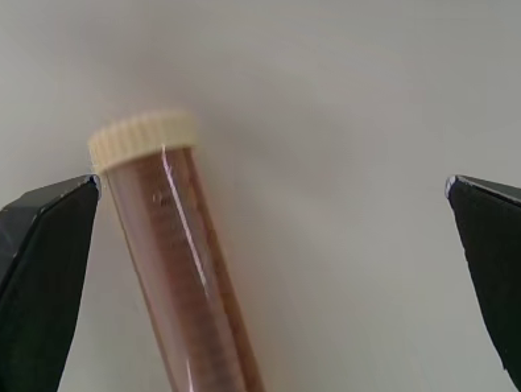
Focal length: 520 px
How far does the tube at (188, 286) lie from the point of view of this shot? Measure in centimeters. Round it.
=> about 17 centimeters
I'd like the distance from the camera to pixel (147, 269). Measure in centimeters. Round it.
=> about 17 centimeters
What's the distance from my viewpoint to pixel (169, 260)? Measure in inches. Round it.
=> about 7 inches
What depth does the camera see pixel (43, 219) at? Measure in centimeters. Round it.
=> about 7 centimeters
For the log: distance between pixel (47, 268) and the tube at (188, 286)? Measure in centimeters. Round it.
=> about 10 centimeters
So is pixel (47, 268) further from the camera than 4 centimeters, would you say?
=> yep
